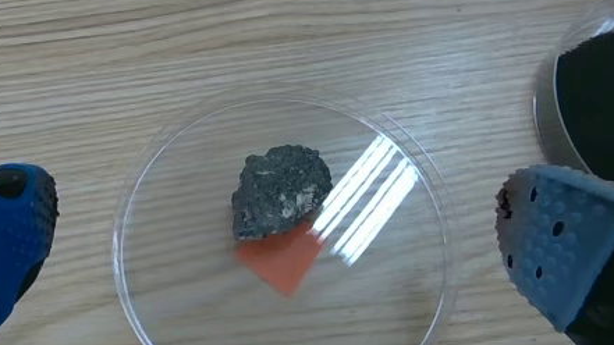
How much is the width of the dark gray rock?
roughly 2.9 centimetres
